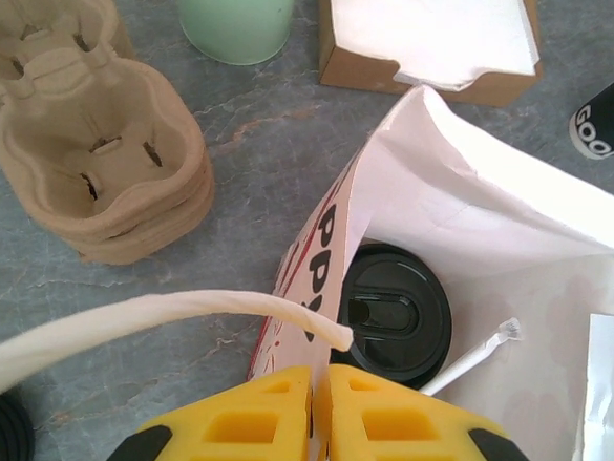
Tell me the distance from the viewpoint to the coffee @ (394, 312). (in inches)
8.3 in
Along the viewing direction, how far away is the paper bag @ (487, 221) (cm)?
17.9 cm
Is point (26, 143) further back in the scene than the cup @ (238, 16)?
No
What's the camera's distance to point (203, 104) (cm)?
37.5 cm
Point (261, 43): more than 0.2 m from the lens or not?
Yes
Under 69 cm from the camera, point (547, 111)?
Yes
